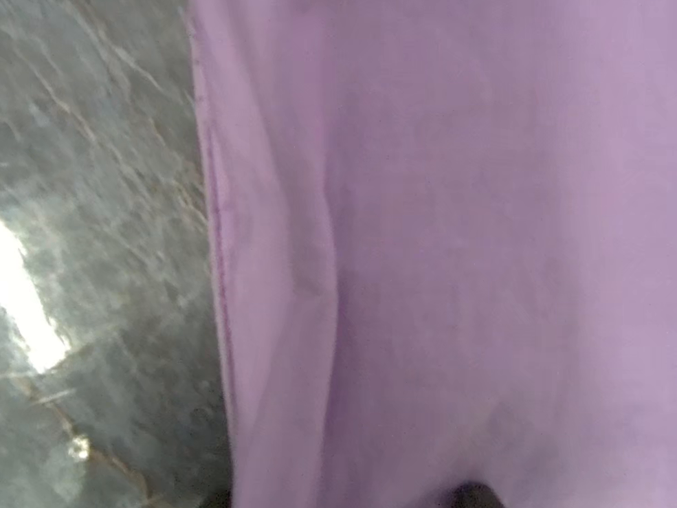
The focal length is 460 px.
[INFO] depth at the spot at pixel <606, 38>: 9.5 cm
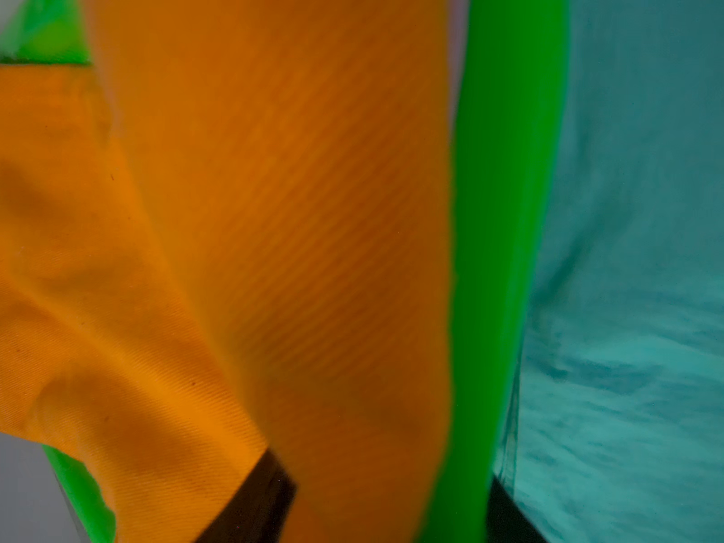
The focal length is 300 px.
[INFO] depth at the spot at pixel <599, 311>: 9.7 cm
